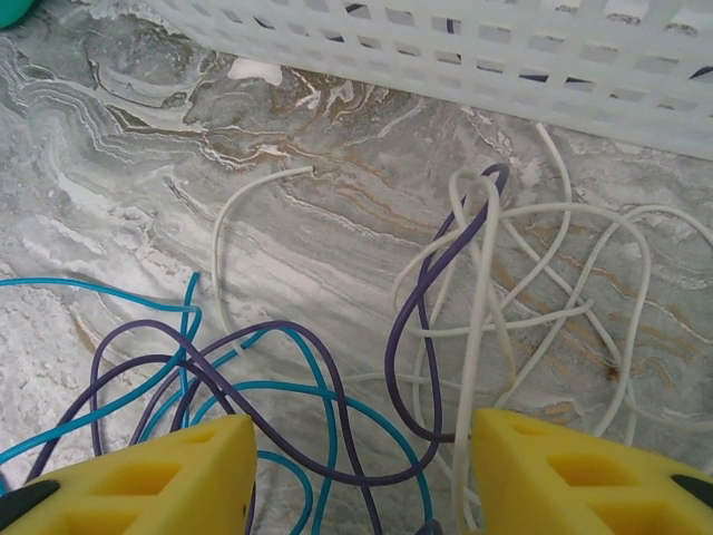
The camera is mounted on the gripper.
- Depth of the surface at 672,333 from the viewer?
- 0.12 m
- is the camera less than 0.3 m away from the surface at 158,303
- yes
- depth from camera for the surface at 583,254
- 0.12 m
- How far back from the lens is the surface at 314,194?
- 0.14 m
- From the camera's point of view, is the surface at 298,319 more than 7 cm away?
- yes
